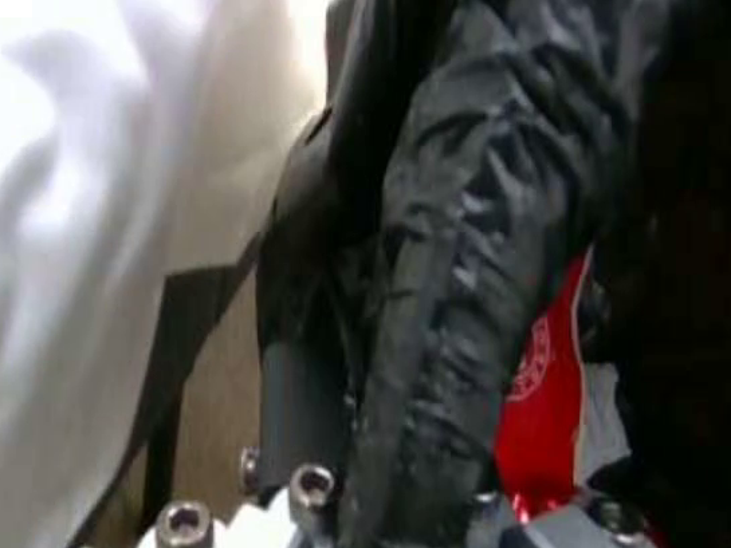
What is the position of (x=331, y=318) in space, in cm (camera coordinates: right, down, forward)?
(-0.7, 0.7, 13.0)

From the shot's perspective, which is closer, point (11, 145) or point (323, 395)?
point (11, 145)

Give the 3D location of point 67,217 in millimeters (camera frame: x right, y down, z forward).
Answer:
(-56, -8, 118)

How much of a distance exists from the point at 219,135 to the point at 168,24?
0.206ft

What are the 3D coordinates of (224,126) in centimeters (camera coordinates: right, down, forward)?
(-4.3, -3.3, 19.6)

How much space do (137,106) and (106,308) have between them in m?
0.035

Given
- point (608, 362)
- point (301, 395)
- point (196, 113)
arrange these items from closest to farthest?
point (301, 395), point (196, 113), point (608, 362)

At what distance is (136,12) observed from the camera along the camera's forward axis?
12.4 centimetres

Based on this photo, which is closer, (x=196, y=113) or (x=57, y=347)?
(x=57, y=347)

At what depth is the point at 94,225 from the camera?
4.93 inches

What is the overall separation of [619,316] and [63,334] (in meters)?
0.220

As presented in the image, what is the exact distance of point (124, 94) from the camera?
125 mm

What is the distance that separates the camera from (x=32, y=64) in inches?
4.07

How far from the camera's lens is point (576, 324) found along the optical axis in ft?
0.929

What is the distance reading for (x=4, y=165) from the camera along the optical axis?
10.3 centimetres

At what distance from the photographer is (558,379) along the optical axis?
28.2cm

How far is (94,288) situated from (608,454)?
0.242m

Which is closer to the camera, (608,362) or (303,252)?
(303,252)

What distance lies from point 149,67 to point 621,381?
233 millimetres

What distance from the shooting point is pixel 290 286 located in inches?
5.26

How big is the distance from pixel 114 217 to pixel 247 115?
8.3 centimetres

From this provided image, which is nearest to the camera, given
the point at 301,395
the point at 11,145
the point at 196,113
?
the point at 11,145

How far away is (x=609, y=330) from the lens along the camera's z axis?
0.285 meters
